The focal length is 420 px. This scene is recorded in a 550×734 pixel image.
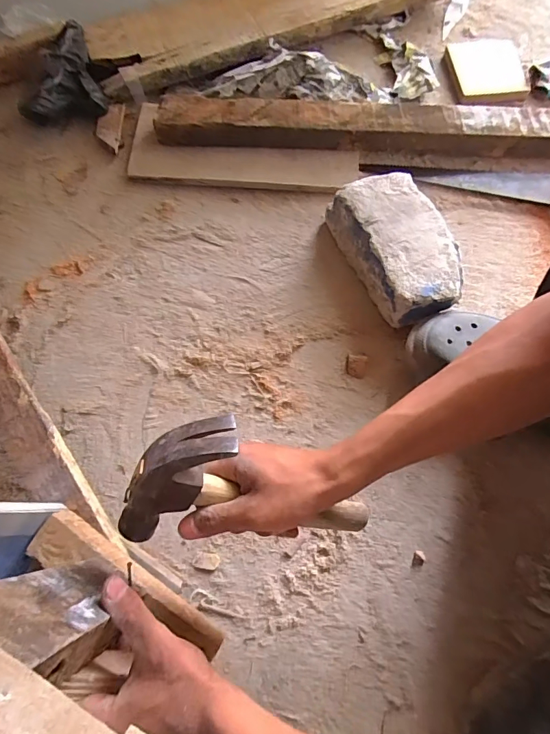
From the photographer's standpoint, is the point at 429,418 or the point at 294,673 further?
the point at 294,673

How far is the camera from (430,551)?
47.0 centimetres

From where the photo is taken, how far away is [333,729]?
41.6 centimetres

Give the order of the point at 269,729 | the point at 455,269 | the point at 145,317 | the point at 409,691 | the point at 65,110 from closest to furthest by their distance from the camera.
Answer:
the point at 269,729 → the point at 409,691 → the point at 455,269 → the point at 145,317 → the point at 65,110

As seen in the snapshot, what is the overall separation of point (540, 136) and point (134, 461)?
0.739 metres

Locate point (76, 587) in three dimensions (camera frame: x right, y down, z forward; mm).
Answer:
(-140, 155, 293)

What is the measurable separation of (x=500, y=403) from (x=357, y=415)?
22.3 centimetres

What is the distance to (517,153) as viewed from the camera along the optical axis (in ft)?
2.097

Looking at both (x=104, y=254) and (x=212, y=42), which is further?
(x=212, y=42)

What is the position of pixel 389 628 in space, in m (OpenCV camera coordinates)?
(0.121, 0.278, 0.442)

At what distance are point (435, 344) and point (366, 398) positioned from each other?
4.27 inches

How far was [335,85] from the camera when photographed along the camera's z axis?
0.697 m

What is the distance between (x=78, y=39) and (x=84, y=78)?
84 millimetres

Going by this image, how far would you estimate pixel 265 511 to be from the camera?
1.008ft

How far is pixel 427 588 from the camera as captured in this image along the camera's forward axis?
457 millimetres

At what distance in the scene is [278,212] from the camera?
2.071ft

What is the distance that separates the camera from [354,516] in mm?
383

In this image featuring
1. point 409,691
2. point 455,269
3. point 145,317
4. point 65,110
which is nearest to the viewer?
point 409,691

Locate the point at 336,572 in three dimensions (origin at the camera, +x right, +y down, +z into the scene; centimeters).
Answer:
(6.8, 22.8, 46.2)

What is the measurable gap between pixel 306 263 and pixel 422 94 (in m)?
0.380

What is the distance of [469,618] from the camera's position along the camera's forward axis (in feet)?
1.458

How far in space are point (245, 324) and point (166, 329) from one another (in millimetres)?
106

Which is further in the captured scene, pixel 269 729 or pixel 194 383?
pixel 194 383
